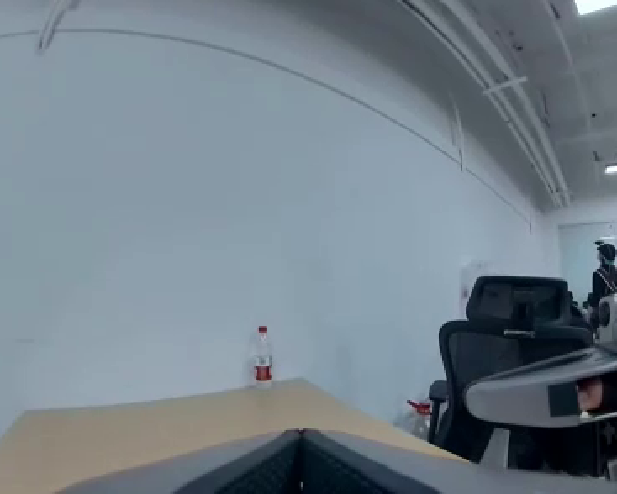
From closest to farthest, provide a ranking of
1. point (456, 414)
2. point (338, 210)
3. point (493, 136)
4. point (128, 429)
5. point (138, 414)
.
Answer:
point (128, 429) < point (138, 414) < point (456, 414) < point (338, 210) < point (493, 136)

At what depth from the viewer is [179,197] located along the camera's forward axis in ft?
2.65

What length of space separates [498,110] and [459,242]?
5.050 feet

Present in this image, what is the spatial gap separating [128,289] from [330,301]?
2.552 feet

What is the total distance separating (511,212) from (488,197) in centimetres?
89.4

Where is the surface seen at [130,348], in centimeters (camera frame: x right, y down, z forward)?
(-55.3, 28.7, 63.7)

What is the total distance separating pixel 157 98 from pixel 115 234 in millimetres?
509

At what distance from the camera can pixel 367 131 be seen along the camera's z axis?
55.08 inches

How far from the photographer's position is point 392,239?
54.40 inches

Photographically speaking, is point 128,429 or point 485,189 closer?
point 128,429

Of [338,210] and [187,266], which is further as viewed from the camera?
[338,210]

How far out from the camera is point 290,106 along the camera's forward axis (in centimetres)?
112.4

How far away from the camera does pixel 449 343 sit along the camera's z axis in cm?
79.0

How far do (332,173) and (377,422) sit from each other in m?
1.03

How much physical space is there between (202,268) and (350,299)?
0.67 m

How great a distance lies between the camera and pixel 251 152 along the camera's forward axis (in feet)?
3.22

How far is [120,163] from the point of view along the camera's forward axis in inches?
28.01

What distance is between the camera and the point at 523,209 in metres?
3.28

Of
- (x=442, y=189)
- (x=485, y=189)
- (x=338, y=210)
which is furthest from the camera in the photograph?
(x=485, y=189)

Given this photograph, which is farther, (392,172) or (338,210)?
(392,172)

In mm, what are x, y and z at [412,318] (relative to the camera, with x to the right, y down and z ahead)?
(628, 408, 1409)

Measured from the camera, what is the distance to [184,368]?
28.17 inches

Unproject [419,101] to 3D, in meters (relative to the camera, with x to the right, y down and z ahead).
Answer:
(0.830, -1.146, 1.827)
